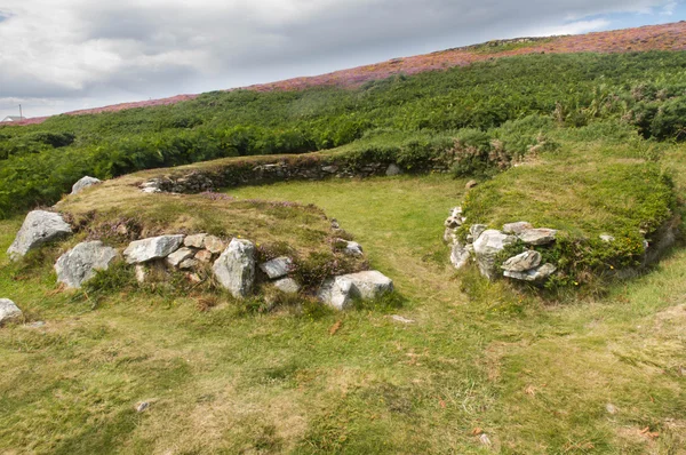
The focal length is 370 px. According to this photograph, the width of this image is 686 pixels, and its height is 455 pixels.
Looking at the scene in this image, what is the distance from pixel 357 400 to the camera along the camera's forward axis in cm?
373

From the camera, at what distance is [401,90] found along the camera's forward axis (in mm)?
29578

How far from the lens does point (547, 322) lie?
5.16m

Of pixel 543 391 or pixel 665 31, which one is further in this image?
pixel 665 31

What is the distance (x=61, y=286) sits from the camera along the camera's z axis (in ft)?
19.9

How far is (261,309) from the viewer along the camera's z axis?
5.38 m

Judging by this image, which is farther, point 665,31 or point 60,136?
point 665,31

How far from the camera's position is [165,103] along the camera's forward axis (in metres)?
40.4

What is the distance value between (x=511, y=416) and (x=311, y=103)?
1212 inches

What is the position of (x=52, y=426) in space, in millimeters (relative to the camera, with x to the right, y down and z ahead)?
(-2620, 1797, 3336)

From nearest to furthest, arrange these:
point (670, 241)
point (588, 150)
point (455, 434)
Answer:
1. point (455, 434)
2. point (670, 241)
3. point (588, 150)

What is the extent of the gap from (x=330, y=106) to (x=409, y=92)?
620 centimetres

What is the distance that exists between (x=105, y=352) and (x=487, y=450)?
14.1ft

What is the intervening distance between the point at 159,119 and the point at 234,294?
30046mm

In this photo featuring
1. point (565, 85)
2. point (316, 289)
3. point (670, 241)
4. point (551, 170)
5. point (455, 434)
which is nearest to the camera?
point (455, 434)

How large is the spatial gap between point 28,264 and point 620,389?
9015 mm

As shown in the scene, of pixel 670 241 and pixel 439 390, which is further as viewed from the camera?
pixel 670 241

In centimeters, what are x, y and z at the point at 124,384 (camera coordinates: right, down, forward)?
(-231, 166, 390)

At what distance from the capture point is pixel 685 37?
29.6 meters

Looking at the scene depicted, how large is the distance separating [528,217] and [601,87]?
14.1 metres

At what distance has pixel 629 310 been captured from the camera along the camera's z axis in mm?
4969

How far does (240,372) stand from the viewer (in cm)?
419

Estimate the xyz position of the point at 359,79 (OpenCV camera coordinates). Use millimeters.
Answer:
(1703, -15213, 38062)
